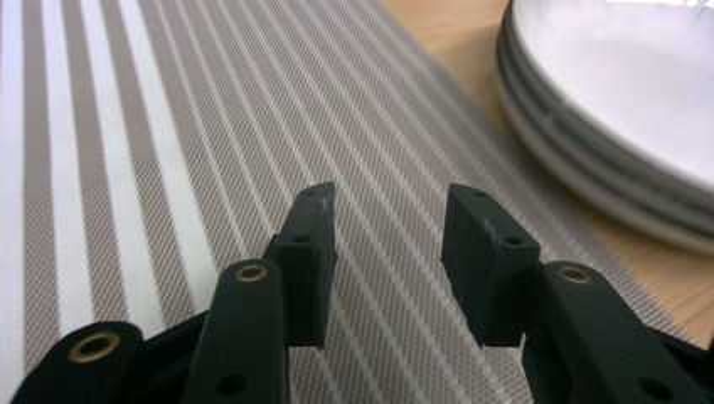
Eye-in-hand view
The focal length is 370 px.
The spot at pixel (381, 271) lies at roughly 0.15 m from the camera.
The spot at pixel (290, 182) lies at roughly 0.17 m from the camera.
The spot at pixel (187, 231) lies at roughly 0.15 m from the camera.
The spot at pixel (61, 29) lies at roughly 0.22 m from the camera.
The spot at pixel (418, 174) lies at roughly 0.17 m from the camera.
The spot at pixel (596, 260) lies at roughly 0.15 m from the camera.
